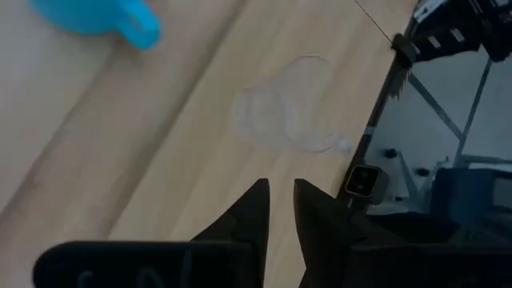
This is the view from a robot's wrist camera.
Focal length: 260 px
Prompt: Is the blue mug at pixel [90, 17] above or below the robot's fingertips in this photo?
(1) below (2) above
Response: 2

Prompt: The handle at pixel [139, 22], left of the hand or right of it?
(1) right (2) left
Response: 2

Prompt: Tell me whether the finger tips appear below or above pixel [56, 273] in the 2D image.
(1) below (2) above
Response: 2

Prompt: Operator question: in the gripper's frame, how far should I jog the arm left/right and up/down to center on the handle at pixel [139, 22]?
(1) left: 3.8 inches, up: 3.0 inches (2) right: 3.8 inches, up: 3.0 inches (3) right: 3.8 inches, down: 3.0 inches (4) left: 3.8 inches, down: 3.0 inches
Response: 1

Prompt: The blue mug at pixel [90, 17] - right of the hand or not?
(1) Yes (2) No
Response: 2

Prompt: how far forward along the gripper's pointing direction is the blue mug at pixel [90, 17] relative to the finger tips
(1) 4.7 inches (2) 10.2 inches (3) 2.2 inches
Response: 1

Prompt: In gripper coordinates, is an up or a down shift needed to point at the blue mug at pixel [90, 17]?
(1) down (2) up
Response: 2

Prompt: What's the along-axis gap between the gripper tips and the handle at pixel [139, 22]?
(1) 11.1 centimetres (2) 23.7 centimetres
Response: 1

